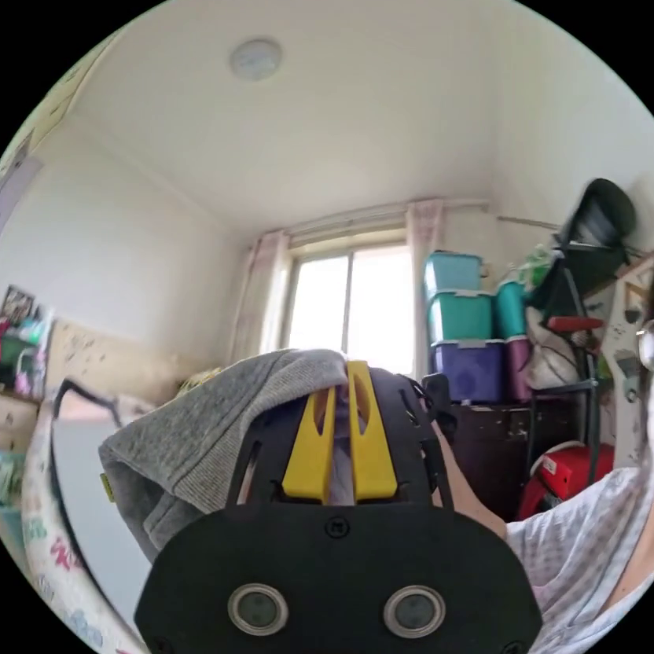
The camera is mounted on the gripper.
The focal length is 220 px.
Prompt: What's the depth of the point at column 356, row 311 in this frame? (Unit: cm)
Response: 238.3 centimeters

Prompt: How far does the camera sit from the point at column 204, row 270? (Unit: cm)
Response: 257.2 centimeters

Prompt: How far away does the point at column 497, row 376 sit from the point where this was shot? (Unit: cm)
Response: 99.8 centimeters

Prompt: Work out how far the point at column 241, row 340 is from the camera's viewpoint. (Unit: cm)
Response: 243.6 centimeters

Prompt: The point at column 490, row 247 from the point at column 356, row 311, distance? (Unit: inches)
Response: 63.2 inches

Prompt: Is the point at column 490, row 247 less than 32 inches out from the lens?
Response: nope

